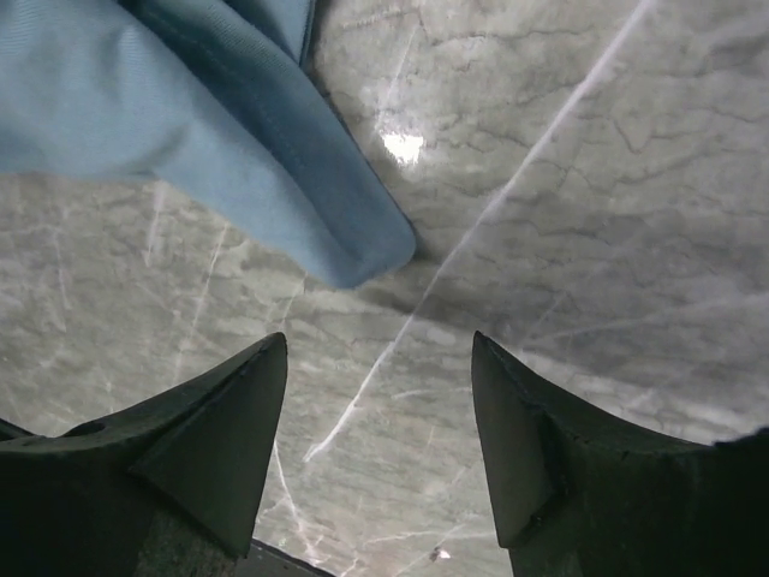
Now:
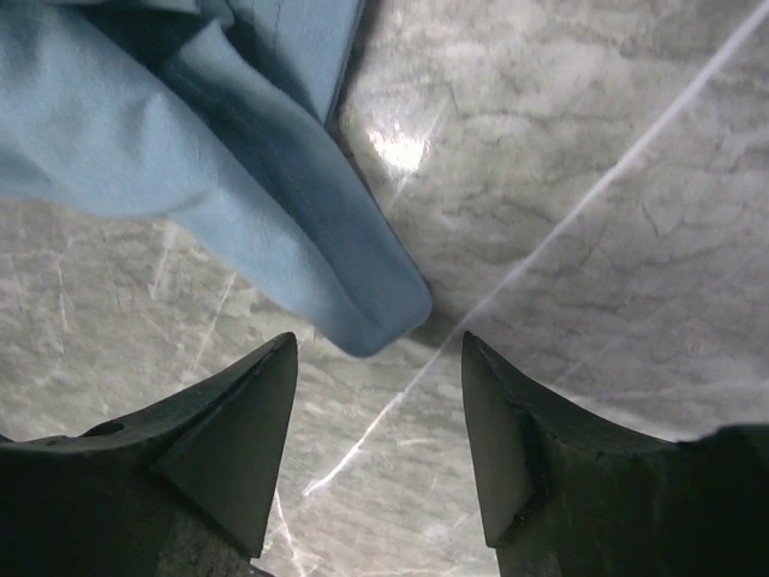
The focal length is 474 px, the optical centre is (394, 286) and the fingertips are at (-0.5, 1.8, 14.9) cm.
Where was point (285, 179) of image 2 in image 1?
[264, 121]
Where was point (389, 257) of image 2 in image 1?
[371, 197]
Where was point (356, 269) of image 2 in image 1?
[337, 207]
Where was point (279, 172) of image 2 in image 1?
[258, 114]
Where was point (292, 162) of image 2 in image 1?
[270, 104]
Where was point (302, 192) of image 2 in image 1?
[281, 134]
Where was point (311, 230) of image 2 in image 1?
[290, 166]
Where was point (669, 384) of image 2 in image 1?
[654, 308]
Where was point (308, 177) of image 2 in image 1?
[286, 118]
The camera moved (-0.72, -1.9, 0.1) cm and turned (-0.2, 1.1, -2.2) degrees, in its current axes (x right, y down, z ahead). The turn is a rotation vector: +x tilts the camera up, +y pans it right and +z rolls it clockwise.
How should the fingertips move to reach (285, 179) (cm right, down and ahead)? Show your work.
Same point in image 1: (264, 121)
Lens distortion: small
Without the rotation = (264, 121) rotated by (0.2, -1.1, 2.2) degrees = (261, 113)
Disparity in y = 113 - 179 = -66 px
Pixels from centre = 113 - 286 = -173 px
Depth = (focal length * move down - pixels from centre * move ahead) / disparity = (474 * (-1.9) - (-173) * 0.1) / (-66) = (-900.6 - (-17.3)) / (-66) = -883.3 / (-66) = 13.4 cm
Right of the camera = (x - centre x) * depth / focal length = (285 - 394) * 13.4 / 474 = -3.1 cm
Down from the camera = (y - centre y) * depth / focal length = (179 - 286) * 13.4 / 474 = -3.0 cm
From the fingertips = (right, down, depth) - fingertips = (-3.1, -3.0, 13.4) - (-0.5, 1.8, 14.9) = (-2.6, -4.8, -1.5) cm
Between the fingers? no
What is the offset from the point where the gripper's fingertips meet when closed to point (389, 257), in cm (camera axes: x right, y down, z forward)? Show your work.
Same point in image 1: (371, 197)
Lens distortion: small
Without the rotation = (371, 197) rotated by (0.2, -1.1, 2.2) degrees = (365, 194)
Disparity in y = 194 - 257 = -63 px
Pixels from centre = 194 - 286 = -92 px
Depth = (focal length * move down - pixels from centre * move ahead) / disparity = (474 * (-1.9) - (-92) * 0.1) / (-63) = (-900.6 - (-9.2)) / (-63) = -891.4 / (-63) = 14.1 cm
Right of the camera = (x - centre x) * depth / focal length = (389 - 394) * 14.1 / 474 = -0.1 cm
Down from the camera = (y - centre y) * depth / focal length = (257 - 286) * 14.1 / 474 = -0.9 cm
From the fingertips = (right, down, depth) - fingertips = (-0.1, -0.9, 14.1) - (-0.5, 1.8, 14.9) = (0.4, -2.7, -0.8) cm
Between the fingers? no
